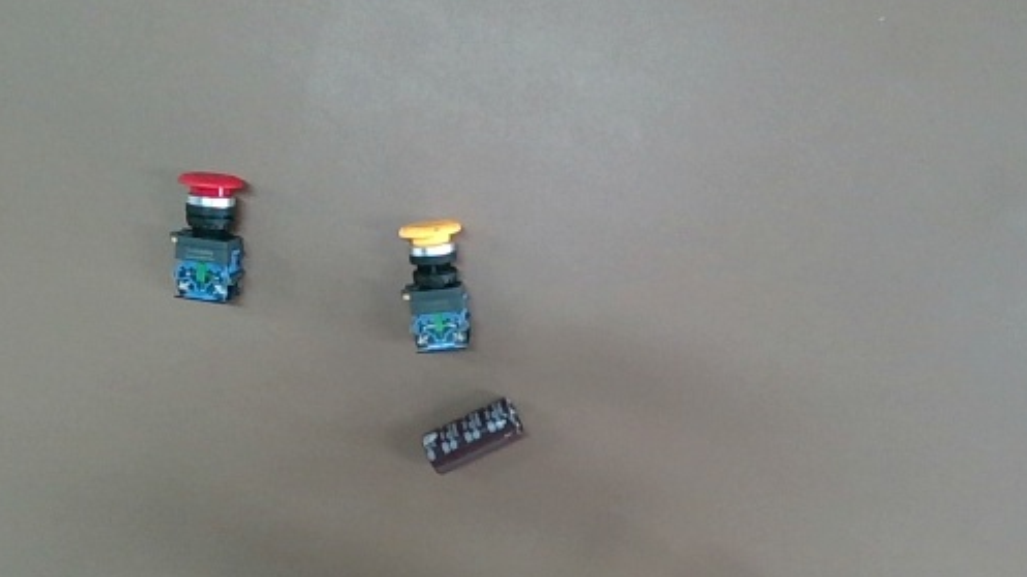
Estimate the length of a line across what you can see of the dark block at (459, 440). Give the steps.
Physical size ≈ 6.5 cm
Endpoints: (426, 456), (518, 414)
Apparent size = √((518 − 426)² + (456 − 414)²) = 101 px
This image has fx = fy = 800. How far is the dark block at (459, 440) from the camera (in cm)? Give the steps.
Depth = focal length × physical size / apparent size = 800 × 6.5 / 101 = 51.5 cm
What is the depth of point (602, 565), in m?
0.558
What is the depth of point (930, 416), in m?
0.537
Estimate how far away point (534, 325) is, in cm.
52.7
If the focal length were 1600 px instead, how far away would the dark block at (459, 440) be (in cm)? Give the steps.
Depth = focal length × physical size / apparent size = 1600 × 6.5 / 101 = 103.0 cm
